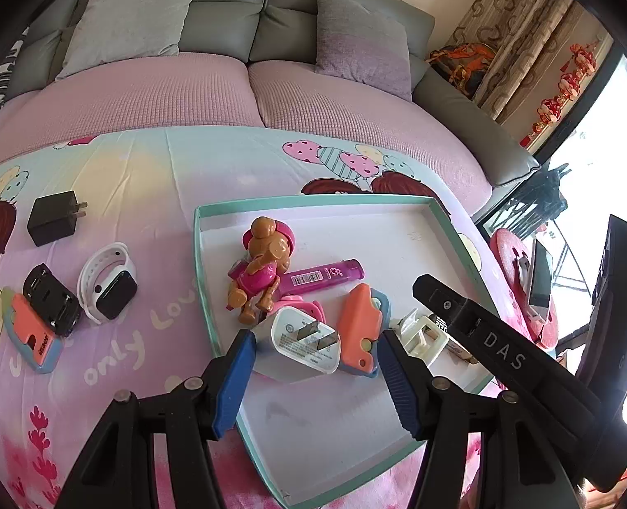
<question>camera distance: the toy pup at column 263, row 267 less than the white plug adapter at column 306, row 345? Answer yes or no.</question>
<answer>No.</answer>
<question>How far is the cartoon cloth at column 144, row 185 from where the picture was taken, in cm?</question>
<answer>21.0 centimetres.</answer>
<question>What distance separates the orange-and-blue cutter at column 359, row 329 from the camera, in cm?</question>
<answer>18.0 centimetres.</answer>
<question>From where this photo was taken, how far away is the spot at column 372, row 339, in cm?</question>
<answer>18.0 centimetres.</answer>
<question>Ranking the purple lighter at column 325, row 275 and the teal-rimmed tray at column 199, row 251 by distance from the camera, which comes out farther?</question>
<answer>The purple lighter.</answer>
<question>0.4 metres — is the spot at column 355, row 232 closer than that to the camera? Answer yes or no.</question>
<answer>Yes.</answer>
